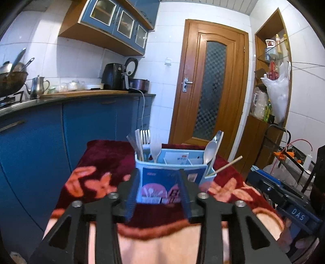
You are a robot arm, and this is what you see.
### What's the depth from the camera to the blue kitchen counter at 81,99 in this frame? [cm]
The depth is 54.2cm.

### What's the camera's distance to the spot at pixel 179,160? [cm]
29.5cm.

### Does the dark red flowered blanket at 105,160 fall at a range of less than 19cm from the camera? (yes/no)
no

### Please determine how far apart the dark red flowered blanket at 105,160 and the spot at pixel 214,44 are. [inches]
Around 65.6in, point to point.

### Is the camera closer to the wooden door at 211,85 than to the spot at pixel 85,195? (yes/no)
no

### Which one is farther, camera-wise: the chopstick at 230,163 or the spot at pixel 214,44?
That would be the spot at pixel 214,44.

